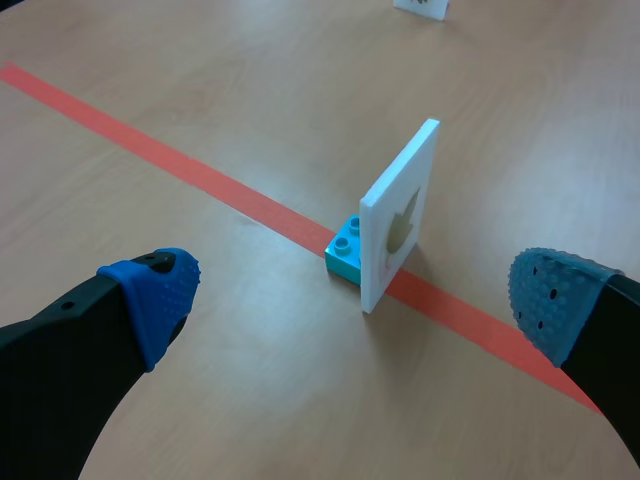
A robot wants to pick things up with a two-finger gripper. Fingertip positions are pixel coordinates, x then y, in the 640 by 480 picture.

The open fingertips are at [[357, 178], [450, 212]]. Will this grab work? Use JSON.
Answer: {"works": true}

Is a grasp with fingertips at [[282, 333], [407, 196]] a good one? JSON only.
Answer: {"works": false, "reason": "finger_hits_object"}

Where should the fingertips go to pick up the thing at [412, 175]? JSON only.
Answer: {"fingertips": [[352, 180], [444, 229]]}

